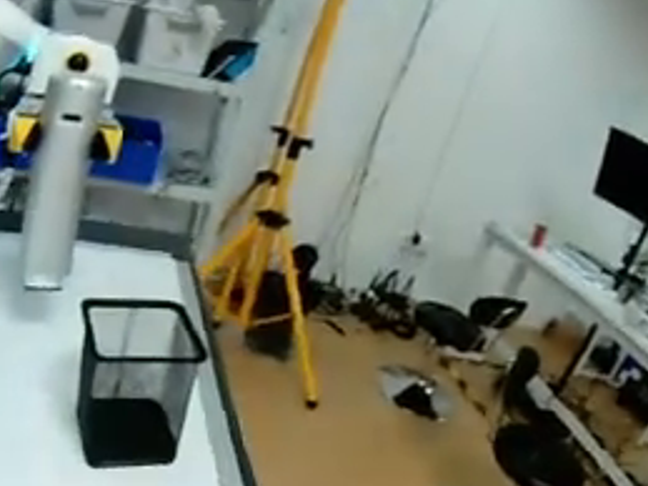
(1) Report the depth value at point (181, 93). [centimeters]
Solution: 221.7 centimeters.
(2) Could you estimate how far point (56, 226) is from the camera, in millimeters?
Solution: 404 millimeters.
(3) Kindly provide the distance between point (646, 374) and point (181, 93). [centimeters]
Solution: 308.3 centimeters.
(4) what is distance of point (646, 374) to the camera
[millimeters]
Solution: 2852 millimeters.
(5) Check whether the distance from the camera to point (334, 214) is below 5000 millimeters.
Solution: Yes.
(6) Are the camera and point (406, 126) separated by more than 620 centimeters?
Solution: No.
